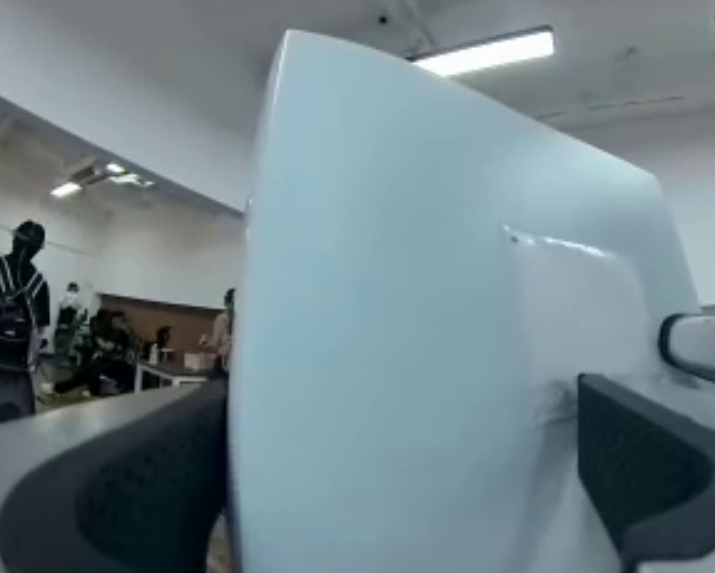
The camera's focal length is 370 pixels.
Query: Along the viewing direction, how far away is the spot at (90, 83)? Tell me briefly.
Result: From where the picture was taken, the spot at (90, 83) is about 1902 mm away.
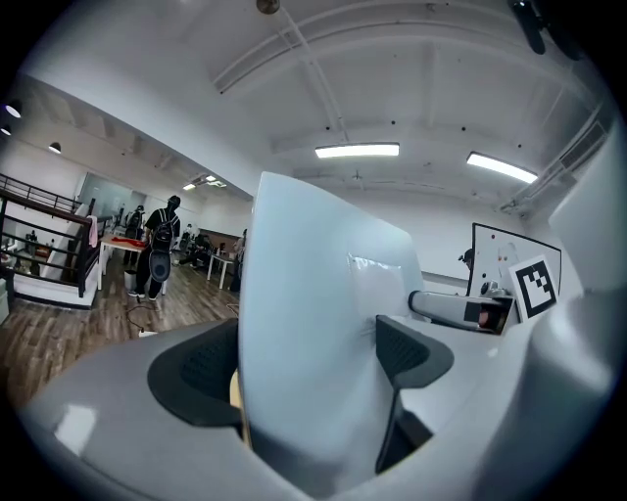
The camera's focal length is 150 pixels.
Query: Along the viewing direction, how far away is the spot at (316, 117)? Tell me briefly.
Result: From where the picture was taken, the spot at (316, 117) is about 2064 mm away.
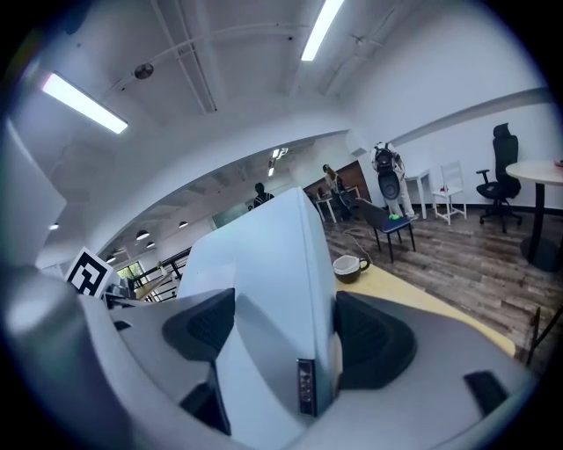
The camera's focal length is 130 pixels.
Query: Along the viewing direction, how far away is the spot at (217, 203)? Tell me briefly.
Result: From where the picture was taken, the spot at (217, 203) is about 5947 mm away.
